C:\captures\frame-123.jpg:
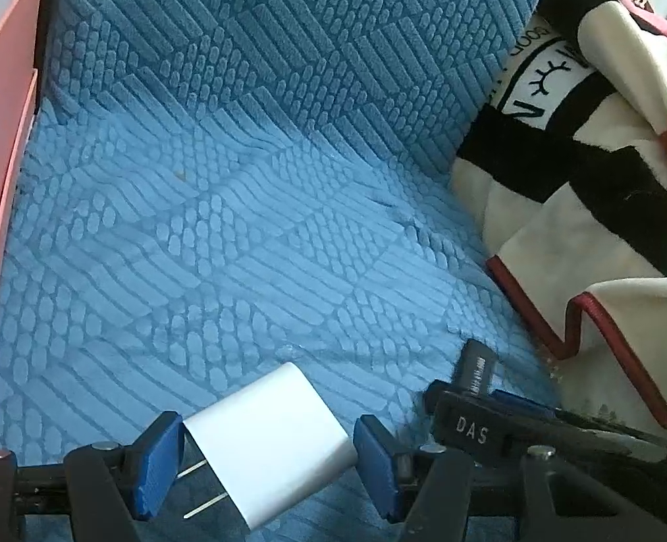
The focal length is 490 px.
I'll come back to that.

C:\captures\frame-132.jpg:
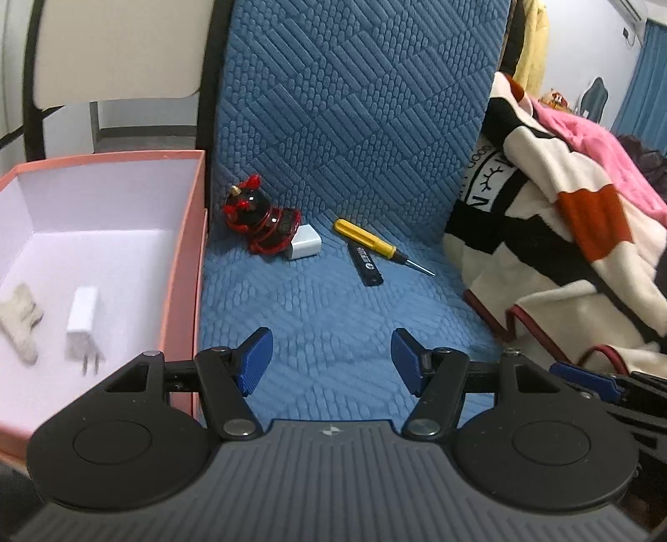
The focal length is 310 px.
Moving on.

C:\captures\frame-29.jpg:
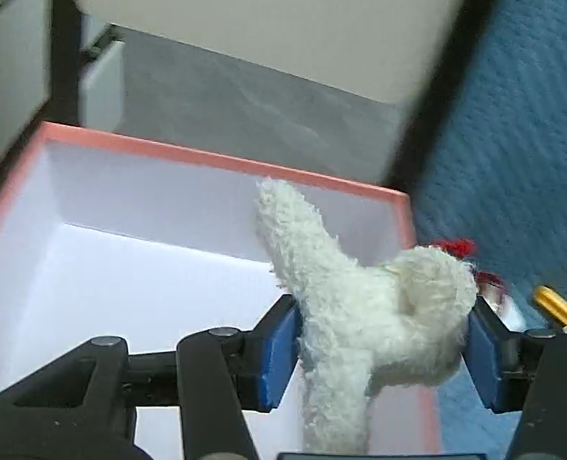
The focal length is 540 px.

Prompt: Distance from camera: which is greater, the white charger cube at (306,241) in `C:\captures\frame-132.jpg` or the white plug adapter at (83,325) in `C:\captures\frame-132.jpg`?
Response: the white charger cube

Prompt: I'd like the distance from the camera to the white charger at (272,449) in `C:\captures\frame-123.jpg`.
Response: 13.1 centimetres

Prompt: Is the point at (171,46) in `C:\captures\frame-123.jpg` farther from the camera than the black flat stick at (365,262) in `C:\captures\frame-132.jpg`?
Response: no

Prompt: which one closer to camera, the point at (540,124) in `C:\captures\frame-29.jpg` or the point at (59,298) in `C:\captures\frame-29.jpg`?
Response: the point at (540,124) in `C:\captures\frame-29.jpg`

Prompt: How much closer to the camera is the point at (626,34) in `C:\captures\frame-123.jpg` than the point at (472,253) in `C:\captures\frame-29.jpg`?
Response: 19.2 centimetres

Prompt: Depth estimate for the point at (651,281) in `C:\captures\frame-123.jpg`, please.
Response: 26.9 centimetres

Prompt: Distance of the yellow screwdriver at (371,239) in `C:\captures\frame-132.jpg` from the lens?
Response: 45.5 centimetres

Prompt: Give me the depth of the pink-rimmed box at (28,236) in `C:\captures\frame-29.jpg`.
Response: 43.4 centimetres

